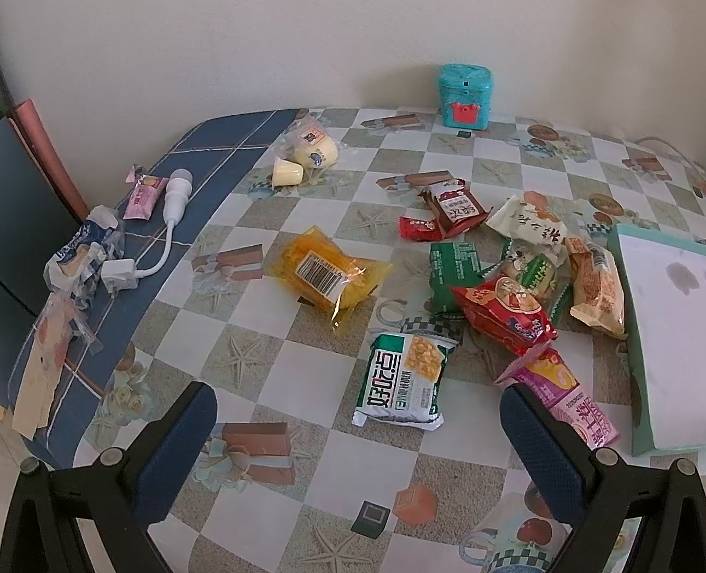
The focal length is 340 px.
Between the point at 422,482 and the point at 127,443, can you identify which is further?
the point at 127,443

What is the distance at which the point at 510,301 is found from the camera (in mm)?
210

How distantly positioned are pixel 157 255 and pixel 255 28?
1.480ft

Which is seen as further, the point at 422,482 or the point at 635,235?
the point at 635,235

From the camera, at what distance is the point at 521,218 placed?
0.305 metres

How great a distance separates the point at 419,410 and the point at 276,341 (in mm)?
139

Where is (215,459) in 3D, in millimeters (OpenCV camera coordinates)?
(-110, 137, 226)

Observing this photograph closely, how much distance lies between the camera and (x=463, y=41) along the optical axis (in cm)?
40.1

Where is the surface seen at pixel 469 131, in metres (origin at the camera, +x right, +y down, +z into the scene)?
(0.177, -0.237, 0.453)

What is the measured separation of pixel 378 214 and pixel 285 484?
0.282 meters

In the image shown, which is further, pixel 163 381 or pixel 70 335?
pixel 70 335

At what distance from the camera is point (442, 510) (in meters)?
0.184

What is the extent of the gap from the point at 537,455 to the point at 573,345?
0.687ft

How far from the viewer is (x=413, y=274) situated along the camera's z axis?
30.8cm

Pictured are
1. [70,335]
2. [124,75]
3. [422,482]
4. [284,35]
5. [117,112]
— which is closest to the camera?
[422,482]

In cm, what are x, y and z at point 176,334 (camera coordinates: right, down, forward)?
(-17.9, 4.9, 30.7)

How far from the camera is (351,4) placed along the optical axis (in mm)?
400

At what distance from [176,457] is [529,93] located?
0.606m

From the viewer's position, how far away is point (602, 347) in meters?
0.229

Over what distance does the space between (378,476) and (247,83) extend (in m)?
0.695

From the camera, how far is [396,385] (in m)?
0.221

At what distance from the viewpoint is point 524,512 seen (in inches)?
6.70

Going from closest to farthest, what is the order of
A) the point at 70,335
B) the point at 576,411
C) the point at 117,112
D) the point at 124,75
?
1. the point at 576,411
2. the point at 70,335
3. the point at 124,75
4. the point at 117,112
